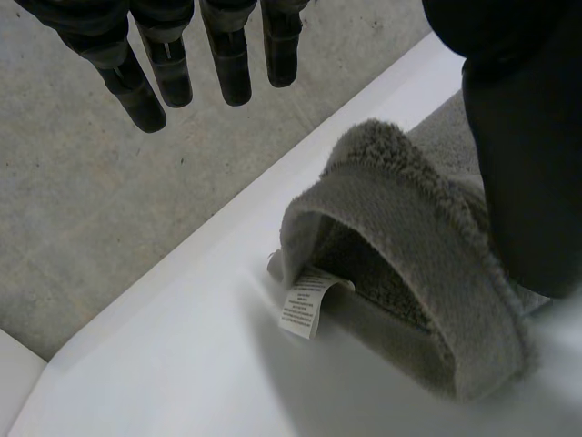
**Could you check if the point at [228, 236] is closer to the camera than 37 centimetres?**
No.

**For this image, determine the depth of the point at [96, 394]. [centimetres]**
33 centimetres.

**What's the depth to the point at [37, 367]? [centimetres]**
51 centimetres.

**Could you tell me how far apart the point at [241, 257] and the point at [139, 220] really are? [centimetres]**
26 centimetres.

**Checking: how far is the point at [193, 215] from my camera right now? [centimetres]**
59 centimetres.

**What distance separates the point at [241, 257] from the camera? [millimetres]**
383 millimetres.

